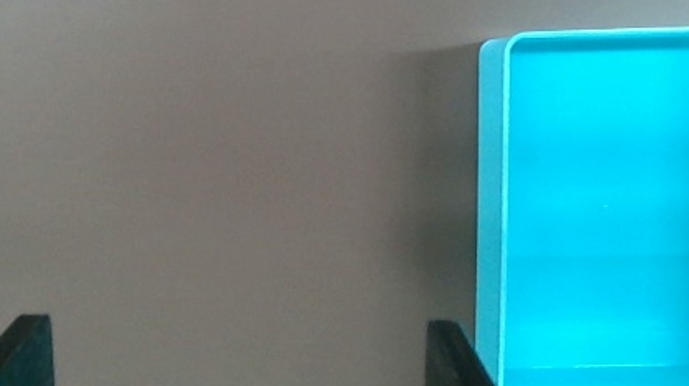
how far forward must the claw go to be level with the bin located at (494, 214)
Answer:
Around 318 millimeters.
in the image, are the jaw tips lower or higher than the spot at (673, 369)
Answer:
Higher.
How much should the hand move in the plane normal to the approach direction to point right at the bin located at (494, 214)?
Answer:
Right by 174 millimeters, then down by 66 millimeters.
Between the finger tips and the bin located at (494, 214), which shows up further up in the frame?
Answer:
The bin located at (494, 214).
